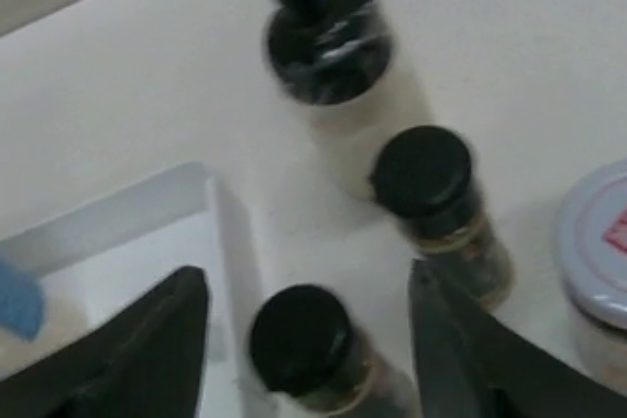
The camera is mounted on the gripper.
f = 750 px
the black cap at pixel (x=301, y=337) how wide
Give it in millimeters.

~38 mm

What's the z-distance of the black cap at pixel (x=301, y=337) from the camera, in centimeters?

~26.3 cm

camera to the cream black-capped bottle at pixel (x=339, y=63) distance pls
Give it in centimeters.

~32.2 cm

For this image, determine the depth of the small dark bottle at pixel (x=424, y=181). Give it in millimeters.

~278 mm

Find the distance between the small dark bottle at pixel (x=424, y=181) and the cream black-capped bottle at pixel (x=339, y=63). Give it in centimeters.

~7.4 cm

